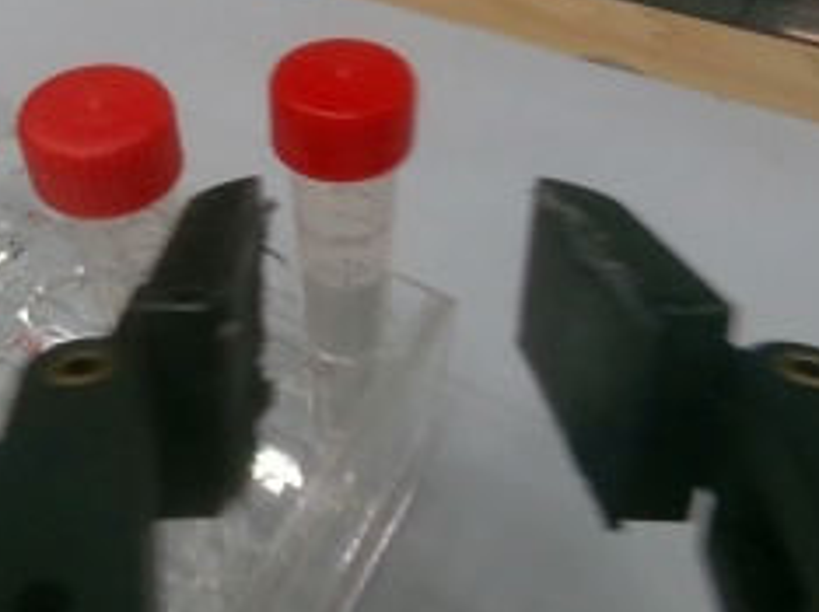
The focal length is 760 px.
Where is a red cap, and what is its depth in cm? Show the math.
Location: (96, 120)
Edge pixels: (26, 156), (177, 126)
Span in the image = √((177 − 26)² + (156 − 126)²) = 154 px
True span ≈ 1.9 cm
Distance from the camera = focal length × true span ÷ span in the image = 760 × 1.9 ÷ 154 = 9.4 cm
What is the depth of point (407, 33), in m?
0.349
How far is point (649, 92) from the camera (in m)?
0.314
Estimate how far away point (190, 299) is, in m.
0.071
